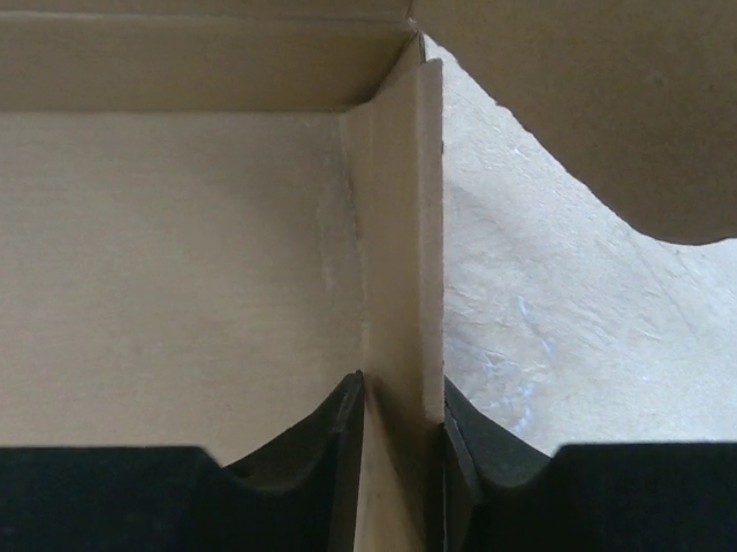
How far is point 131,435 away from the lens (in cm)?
15.6

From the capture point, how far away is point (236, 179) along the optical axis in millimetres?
154

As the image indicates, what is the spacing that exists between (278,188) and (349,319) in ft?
0.15

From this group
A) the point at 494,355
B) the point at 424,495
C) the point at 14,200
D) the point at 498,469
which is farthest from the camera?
the point at 494,355

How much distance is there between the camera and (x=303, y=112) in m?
0.15

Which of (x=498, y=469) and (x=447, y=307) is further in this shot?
(x=447, y=307)

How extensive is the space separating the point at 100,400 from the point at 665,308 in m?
0.20

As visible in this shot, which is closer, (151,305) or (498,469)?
(498,469)

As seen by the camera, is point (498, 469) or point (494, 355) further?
point (494, 355)

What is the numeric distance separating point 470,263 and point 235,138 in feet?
0.28

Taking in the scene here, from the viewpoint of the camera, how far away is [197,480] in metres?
0.04

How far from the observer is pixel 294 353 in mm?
161

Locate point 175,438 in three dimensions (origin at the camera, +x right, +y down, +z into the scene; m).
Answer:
(-0.059, 0.050, 0.158)

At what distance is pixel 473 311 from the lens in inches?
6.83

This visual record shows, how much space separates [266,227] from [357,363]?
52mm

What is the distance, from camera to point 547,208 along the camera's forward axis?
0.17m

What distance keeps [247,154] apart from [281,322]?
0.172ft

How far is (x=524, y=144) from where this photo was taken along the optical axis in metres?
0.17

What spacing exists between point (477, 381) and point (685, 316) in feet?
0.29

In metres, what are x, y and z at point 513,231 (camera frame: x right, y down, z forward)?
(0.051, -0.016, 0.174)

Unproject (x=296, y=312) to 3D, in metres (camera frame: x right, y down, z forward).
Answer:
(-0.022, 0.011, 0.160)

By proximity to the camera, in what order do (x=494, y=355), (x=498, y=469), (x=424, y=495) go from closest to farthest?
(x=498, y=469), (x=424, y=495), (x=494, y=355)

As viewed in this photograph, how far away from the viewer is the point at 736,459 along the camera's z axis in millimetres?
33
